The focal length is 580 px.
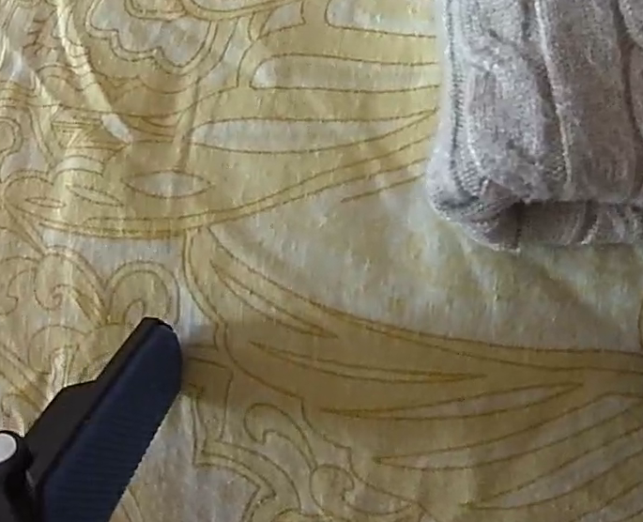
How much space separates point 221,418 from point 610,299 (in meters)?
0.083

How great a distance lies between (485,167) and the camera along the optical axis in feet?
0.272

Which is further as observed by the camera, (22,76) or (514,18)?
(22,76)

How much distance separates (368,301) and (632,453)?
0.063 meters

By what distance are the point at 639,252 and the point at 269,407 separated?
0.083 meters

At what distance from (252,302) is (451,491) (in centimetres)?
5.5

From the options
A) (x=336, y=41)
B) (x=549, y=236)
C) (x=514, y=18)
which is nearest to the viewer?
(x=514, y=18)

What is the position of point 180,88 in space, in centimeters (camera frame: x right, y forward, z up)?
(-3.5, 13.1, 4.0)

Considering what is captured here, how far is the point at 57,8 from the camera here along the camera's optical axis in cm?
14.3

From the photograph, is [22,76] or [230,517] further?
[22,76]

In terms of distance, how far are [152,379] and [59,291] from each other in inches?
1.55

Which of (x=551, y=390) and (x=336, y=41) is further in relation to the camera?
(x=336, y=41)

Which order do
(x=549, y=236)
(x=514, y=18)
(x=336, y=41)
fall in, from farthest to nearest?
(x=336, y=41)
(x=549, y=236)
(x=514, y=18)

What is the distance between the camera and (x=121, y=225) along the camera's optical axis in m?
0.127

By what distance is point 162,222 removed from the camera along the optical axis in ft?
0.410

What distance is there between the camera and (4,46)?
0.142 meters

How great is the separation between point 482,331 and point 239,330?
49 mm

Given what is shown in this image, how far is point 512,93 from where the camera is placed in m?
0.081

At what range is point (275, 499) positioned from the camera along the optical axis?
0.369ft

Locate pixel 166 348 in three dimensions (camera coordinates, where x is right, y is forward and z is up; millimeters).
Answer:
(-31, 112, -18)

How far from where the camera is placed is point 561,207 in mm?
100

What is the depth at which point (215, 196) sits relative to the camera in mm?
124

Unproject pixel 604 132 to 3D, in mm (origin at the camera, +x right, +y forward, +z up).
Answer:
(43, 79, 19)
